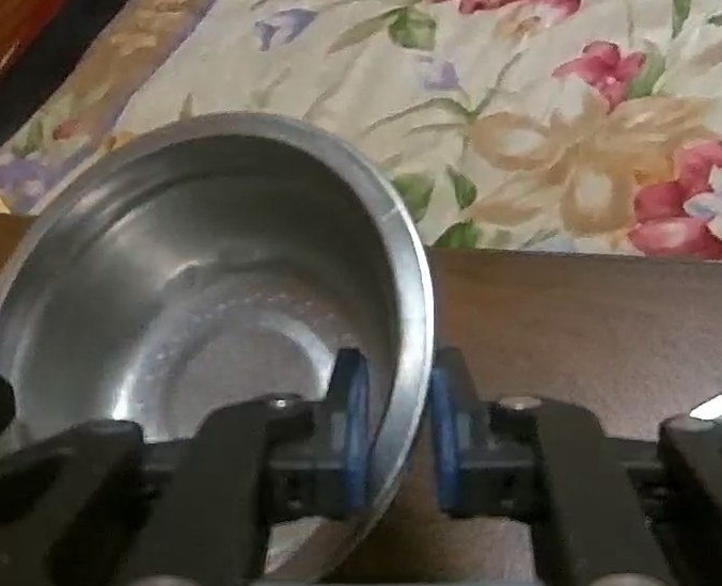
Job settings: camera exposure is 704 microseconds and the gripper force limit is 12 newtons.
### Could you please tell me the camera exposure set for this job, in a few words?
704 microseconds

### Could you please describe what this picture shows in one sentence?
A gripper with two dark jaws is positioned around the rim of a shiny metal bowl on a brown surface, with a floral cloth behind it.

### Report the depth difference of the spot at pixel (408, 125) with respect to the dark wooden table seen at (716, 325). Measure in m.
0.557 m

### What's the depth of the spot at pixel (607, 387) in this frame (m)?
0.246 m

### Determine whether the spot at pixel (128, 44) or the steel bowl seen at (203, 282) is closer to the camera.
The steel bowl seen at (203, 282)

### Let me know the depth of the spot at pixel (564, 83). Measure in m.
0.774 m

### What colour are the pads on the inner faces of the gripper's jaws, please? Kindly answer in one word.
Blue

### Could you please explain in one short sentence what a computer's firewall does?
A firewall monitors network traffic and blocks connections that its rules don't allow.

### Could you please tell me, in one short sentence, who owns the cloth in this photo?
I'm sorry, but I can't tell who owns it from the photo.

